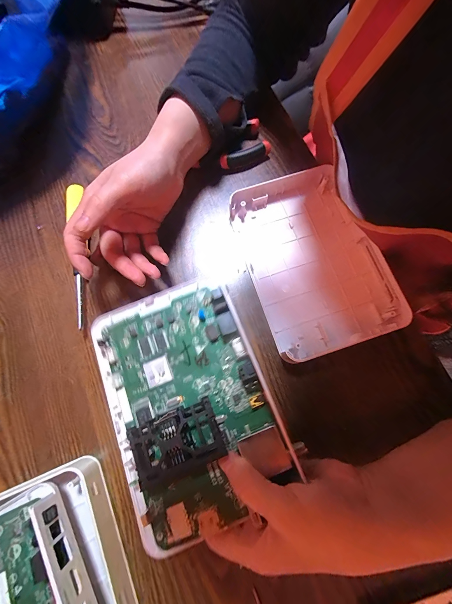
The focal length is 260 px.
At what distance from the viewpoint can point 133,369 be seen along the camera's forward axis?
0.204 metres

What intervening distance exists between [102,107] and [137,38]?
0.126 meters

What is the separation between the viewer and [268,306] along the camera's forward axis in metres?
0.255

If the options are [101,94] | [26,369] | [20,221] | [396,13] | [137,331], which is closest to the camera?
[396,13]

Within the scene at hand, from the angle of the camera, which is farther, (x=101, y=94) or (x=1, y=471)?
(x=101, y=94)

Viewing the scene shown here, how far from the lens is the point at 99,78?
33.0 cm

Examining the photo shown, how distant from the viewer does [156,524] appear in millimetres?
175

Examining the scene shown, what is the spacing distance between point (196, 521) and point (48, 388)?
176 millimetres

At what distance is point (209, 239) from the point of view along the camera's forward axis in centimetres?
28.2

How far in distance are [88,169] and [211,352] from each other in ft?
0.867

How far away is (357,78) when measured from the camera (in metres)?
0.170

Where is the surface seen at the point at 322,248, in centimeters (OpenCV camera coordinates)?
(10.2, -5.6, 27.0)

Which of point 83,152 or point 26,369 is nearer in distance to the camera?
point 26,369

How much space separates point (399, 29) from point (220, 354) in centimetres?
22.4

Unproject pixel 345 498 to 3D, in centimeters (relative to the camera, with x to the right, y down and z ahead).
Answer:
(7.1, 11.6, 15.2)

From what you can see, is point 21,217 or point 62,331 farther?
point 21,217

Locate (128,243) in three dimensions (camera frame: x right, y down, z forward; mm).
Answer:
(-92, -56, 242)

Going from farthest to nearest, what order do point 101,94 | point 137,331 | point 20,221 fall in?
1. point 101,94
2. point 20,221
3. point 137,331

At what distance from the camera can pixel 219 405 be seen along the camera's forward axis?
193 mm

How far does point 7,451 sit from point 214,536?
19.8cm

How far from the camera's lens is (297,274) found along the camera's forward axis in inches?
10.38

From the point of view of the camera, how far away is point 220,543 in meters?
0.166

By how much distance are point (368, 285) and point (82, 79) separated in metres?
0.430
